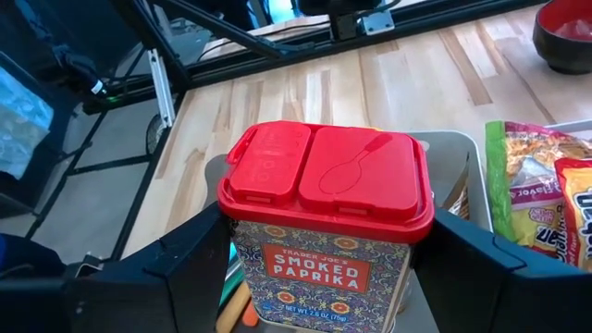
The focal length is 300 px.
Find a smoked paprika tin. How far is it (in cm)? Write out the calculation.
Position in the image: (326, 191)
Opposite edges: (234, 220), (423, 237)
Size in pixels = √((423 − 234)² + (237 − 220)²) = 190 px
Actual size ≈ 5.3 cm
Depth = focal length × actual size ÷ size in pixels = 300 × 5.3 ÷ 190 = 8.4 cm
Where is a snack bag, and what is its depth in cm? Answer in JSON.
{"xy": [524, 147], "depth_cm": 26.5}
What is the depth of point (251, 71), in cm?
62.7
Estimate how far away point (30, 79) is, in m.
2.319
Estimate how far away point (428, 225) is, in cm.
7.9
